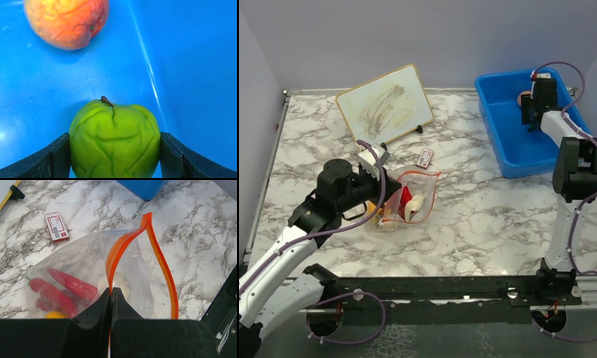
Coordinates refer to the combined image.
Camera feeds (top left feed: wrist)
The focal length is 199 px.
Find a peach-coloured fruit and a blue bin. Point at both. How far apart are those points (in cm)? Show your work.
Peach-coloured fruit: pixel (66, 20), depth ≈ 13.8 cm
Blue bin: pixel (214, 69), depth ≈ 14.6 cm
Offset across the image ≈ 11.2 cm
Depth offset = 14.6 − 13.8 = 0.8 cm
Straight-line distance = √(offset across the image² + depth offset²) = √(11.2² + 0.8²) = 11.2 cm
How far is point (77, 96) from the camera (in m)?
0.19
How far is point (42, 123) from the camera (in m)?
0.18
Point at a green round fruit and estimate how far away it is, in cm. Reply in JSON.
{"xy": [114, 149], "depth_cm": 11.2}
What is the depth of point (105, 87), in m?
0.20
